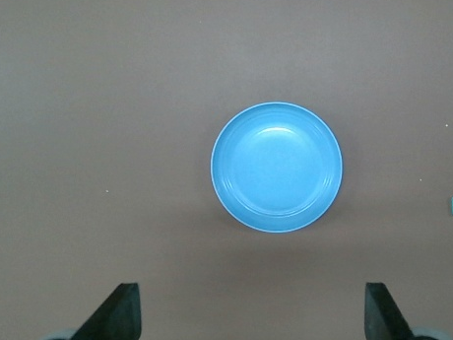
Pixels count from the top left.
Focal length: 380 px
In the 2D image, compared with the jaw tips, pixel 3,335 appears lower.
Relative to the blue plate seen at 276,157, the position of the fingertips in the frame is lower.
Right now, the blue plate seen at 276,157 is 42.8 cm from the gripper tips.
